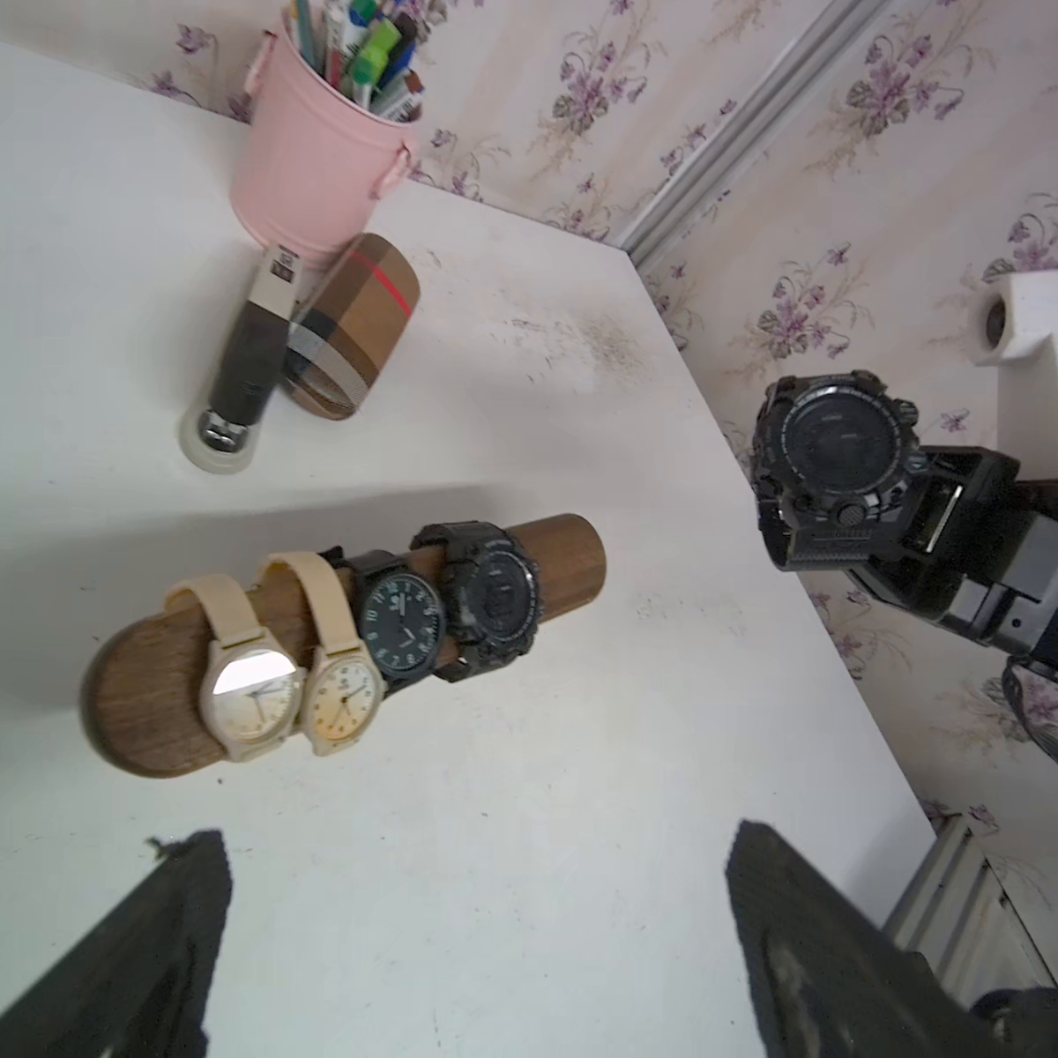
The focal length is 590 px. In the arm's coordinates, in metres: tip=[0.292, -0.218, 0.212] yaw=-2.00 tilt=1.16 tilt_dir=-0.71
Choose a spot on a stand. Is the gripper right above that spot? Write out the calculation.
Stand: at (562, 559)
Where the gripper would land: (208, 923)
Gap right in the image ≈ 0.124 m
Gap up in the image ≈ 0.154 m
Image right, in the arm's axes = (cos(yaw), sin(yaw)) = (cos(-2.00), sin(-2.00)) = (-0.416, -0.909)
Image up, in the arm's axes = (-sin(yaw), cos(yaw)) = (0.909, -0.416)
Move = gap right * image right + gap up * image up = 0.124 * (-0.416, -0.909) + 0.154 * (0.909, -0.416) = (0.088, -0.177) m
Goal = tip + move = (0.292, -0.218) + (0.088, -0.177) = (0.380, -0.395) m
Length of the move = sqrt(0.088^2 + (-0.177)^2) = 0.198 m
Lined up (within 0.02 m)? 0.198 >= 0.02, so no
